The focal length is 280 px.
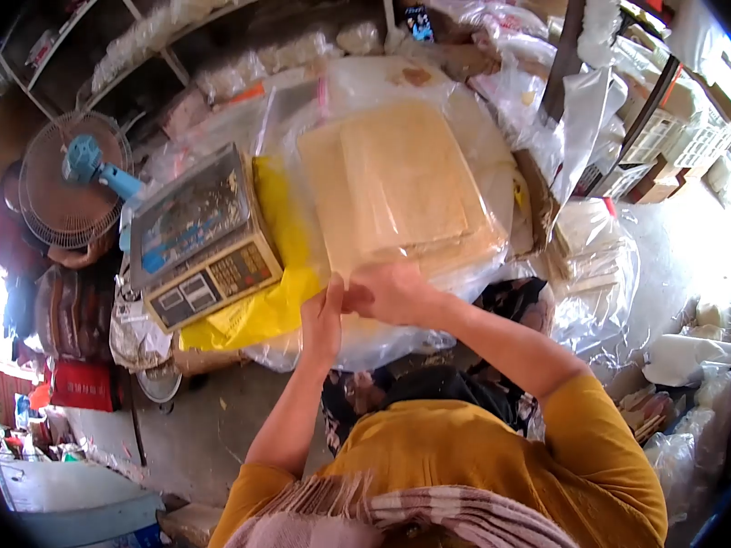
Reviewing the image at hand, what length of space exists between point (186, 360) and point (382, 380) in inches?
18.17

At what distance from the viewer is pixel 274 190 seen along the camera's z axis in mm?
553

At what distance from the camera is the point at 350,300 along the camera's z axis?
1.186 feet

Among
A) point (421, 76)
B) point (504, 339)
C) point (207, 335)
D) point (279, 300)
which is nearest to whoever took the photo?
point (504, 339)

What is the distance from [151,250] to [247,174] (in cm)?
26.9

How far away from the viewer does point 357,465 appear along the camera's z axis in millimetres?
249

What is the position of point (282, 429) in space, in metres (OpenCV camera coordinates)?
(-0.106, 0.200, 0.312)

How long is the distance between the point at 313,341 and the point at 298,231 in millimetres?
256

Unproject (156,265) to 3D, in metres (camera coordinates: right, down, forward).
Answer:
(-0.427, -0.014, 0.459)

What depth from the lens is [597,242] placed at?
63.0 centimetres

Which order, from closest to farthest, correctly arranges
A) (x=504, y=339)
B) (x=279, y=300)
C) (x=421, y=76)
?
(x=504, y=339) → (x=279, y=300) → (x=421, y=76)

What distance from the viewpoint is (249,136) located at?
61.9 centimetres

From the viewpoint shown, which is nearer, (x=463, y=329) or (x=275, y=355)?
(x=463, y=329)

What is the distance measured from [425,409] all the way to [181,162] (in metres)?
0.807

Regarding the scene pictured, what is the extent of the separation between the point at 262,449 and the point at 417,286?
0.288 m

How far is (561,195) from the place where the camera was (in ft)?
1.291

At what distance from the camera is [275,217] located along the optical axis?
0.547 meters

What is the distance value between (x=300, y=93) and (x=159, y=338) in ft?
2.458

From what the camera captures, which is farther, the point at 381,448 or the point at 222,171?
the point at 222,171

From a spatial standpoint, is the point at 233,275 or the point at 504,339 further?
the point at 233,275

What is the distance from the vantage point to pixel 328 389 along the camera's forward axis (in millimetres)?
528

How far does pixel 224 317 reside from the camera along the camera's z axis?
0.485 metres

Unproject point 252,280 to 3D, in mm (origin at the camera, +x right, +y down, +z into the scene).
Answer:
(-208, 12, 491)
